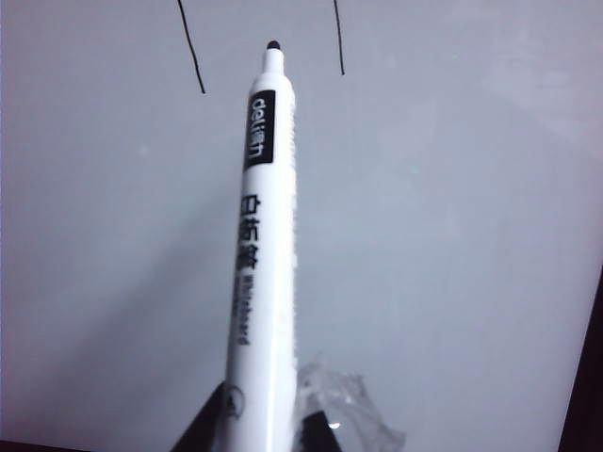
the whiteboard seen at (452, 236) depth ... 36.0 centimetres
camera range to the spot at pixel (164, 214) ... 39.1 centimetres
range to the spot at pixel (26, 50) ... 33.8 centimetres
